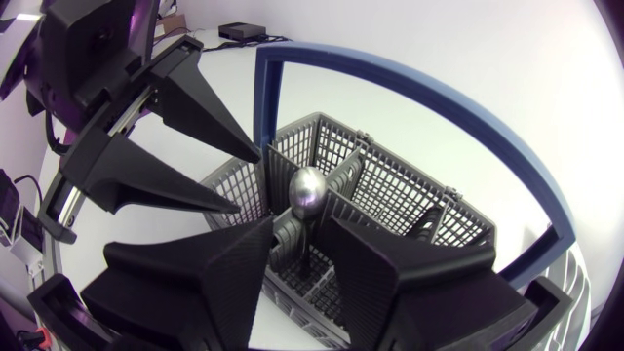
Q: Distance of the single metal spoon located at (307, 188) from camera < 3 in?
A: Nope.
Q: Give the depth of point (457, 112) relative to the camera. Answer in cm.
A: The camera is 6.6 cm from point (457, 112).
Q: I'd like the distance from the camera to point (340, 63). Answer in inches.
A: It's about 3.4 in away.
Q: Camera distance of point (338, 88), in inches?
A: Estimated at 21.0 in.
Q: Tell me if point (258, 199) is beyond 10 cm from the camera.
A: Yep.
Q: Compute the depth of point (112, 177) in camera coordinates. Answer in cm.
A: Somewhere near 7.0 cm.
